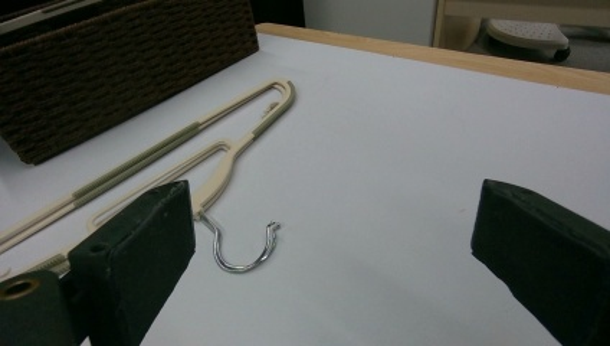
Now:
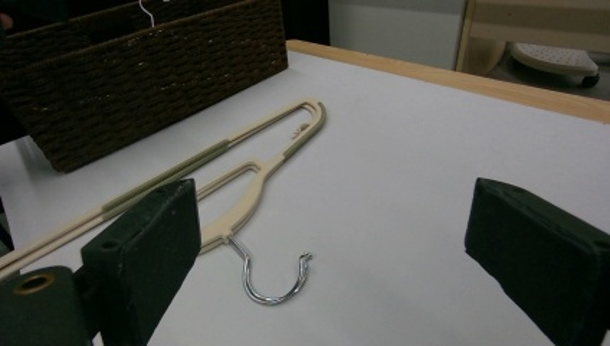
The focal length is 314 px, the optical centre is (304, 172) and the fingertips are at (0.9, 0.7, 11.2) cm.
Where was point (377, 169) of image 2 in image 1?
[345, 141]
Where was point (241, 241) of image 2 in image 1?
[212, 216]
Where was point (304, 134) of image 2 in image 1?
[273, 113]
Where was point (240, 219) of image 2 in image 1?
[211, 196]
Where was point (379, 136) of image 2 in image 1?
[347, 110]
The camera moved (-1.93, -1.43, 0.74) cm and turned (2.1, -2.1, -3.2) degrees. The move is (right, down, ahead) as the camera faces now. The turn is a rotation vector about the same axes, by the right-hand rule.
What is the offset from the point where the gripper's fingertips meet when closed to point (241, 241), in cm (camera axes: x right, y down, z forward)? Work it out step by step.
In image 1: (212, 216)
Lens distortion: small
Without the rotation = (212, 216) rotated by (-2.1, 2.1, 3.2) degrees = (221, 222)
Shift in x = 221 − 241 = -20 px
Pixels from centre = 221 − 304 = -83 px
Depth = (focal length × move right − pixels from centre × move ahead) ÷ shift = (314 × (-1.93) − (-83) × 0.74) ÷ (-20) = (-606.02 − (-61.42)) ÷ (-20) = -544.6 ÷ (-20) = 27.2 cm
Right of the camera = (x − centre x) × depth ÷ focal length = (241 − 304) × 27.2 ÷ 314 = -5.5 cm
Down from the camera = (y − centre y) × depth ÷ focal length = (241 − 172) × 27.2 ÷ 314 = 6.0 cm
From the fingertips = (right, down, depth) − fingertips = (-5.5, 6.0, 27.2) − (0.9, 0.7, 11.2) = (-6.4, 5.3, 16.0) cm
Would closing now pinch that exact spot? no
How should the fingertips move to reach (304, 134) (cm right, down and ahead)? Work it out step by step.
In image 1: (273, 113)
Lens distortion: small
Without the rotation = (273, 113) rotated by (-2.1, 2.1, 3.2) degrees = (288, 124)
Shift in x = 288 − 304 = -16 px
Pixels from centre = 288 − 304 = -16 px
Depth = (focal length × move right − pixels from centre × move ahead) ÷ shift = (314 × (-1.93) − (-16) × 0.74) ÷ (-16) = (-606.02 − (-11.84)) ÷ (-16) = -594.18 ÷ (-16) = 37.1 cm
Right of the camera = (x − centre x) × depth ÷ focal length = (304 − 304) × 37.1 ÷ 314 = 0.0 cm
Down from the camera = (y − centre y) × depth ÷ focal length = (134 − 172) × 37.1 ÷ 314 = -4.5 cm
From the fingertips = (right, down, depth) − fingertips = (0.0, -4.5, 37.1) − (0.9, 0.7, 11.2) = (-0.9, -5.2, 25.9) cm
Would closing now pinch that exact spot? no
